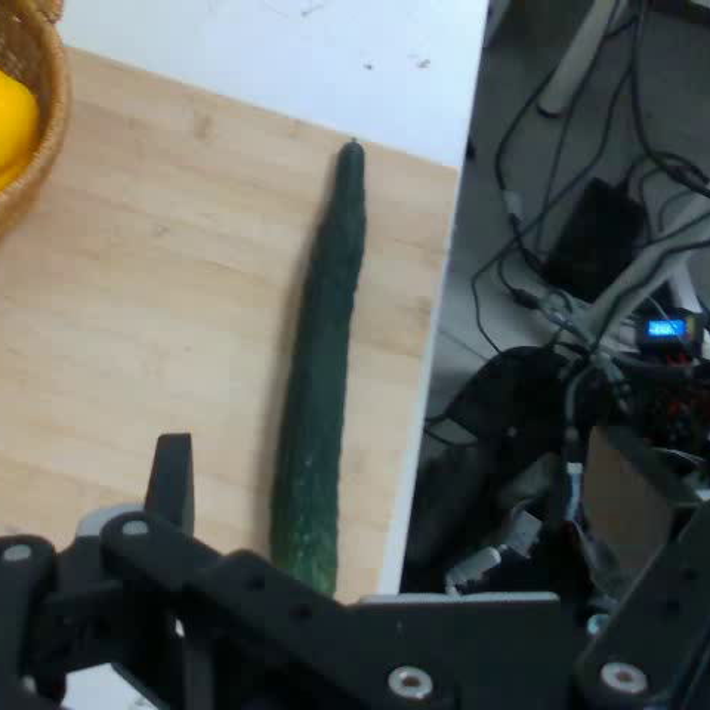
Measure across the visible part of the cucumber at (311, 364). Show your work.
Real size ≈ 3.4 cm
Opposite edges: (290, 363), (346, 368)
Apparent size = sqrt((346 - 290)^2 + (368 - 363)^2) = 56 px
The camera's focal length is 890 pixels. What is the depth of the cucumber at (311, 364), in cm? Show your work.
Distance from the camera = focal length * real size / apparent size = 890 * 3.4 / 56 = 54.0 cm
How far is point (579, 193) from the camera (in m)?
1.60
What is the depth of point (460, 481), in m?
1.11
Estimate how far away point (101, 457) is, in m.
0.52
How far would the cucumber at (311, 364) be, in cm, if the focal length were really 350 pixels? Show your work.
Distance from the camera = focal length * real size / apparent size = 350 * 3.4 / 56 = 21.2 cm
